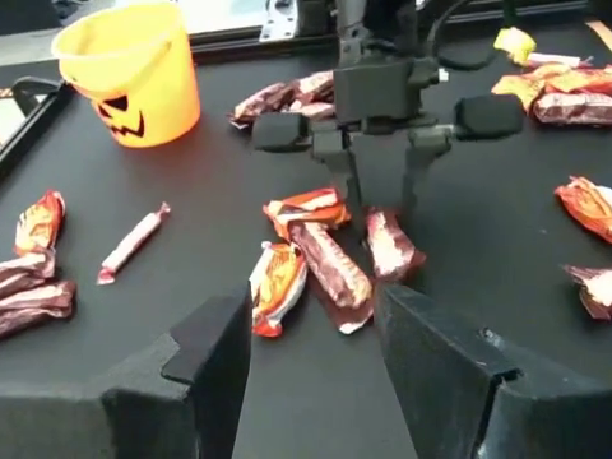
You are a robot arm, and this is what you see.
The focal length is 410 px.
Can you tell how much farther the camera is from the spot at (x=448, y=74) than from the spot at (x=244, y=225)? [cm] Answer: Approx. 13.0 centimeters
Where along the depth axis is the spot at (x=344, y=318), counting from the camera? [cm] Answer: Approx. 28.4 centimeters
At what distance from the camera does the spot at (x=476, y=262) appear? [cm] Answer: Approx. 31.3 centimeters
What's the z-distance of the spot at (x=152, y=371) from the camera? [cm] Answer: Approx. 6.0 centimeters
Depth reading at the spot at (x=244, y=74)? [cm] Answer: Approx. 56.2 centimeters
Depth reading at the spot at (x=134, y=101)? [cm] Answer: Approx. 41.8 centimeters
